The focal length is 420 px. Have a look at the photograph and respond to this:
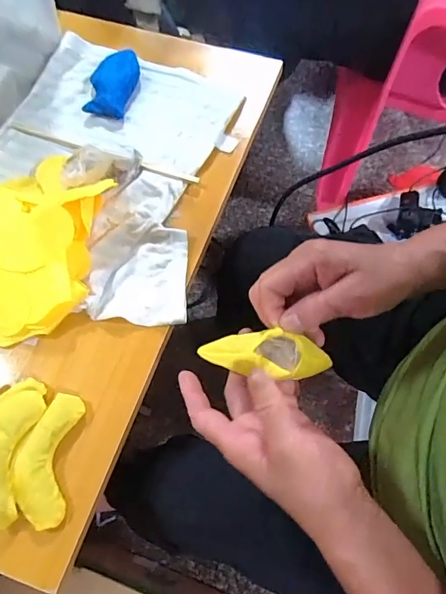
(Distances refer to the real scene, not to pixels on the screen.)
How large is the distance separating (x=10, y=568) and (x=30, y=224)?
0.306 metres

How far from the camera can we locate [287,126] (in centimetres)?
115.9

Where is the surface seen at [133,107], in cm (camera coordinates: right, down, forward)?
(-10.4, -22.1, 52.3)

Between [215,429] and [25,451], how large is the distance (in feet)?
0.549

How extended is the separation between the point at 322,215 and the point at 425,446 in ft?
1.866

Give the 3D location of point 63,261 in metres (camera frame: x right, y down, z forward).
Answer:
(-0.149, -0.032, 0.409)

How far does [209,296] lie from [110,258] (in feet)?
1.764

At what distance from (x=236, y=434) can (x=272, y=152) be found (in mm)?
973

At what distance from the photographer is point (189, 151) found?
19.01 inches

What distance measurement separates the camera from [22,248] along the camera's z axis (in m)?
0.418

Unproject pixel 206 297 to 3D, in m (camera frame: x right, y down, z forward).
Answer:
(-0.036, 0.002, 0.964)

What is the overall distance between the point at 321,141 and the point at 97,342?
0.917 m

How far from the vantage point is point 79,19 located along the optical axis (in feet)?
1.942

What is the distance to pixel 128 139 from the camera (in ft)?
1.611

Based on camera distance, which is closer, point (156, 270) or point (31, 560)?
point (31, 560)

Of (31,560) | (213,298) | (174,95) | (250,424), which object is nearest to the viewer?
(250,424)

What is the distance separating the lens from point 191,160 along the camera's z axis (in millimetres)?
478

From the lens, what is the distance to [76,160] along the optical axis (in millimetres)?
427

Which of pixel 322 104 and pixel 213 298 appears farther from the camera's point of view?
pixel 322 104

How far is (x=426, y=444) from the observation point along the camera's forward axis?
30.7 cm

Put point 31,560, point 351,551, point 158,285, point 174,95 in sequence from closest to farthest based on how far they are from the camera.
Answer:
point 351,551
point 31,560
point 158,285
point 174,95

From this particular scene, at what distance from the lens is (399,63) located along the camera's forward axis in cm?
67.0

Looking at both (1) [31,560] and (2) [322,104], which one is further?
(2) [322,104]
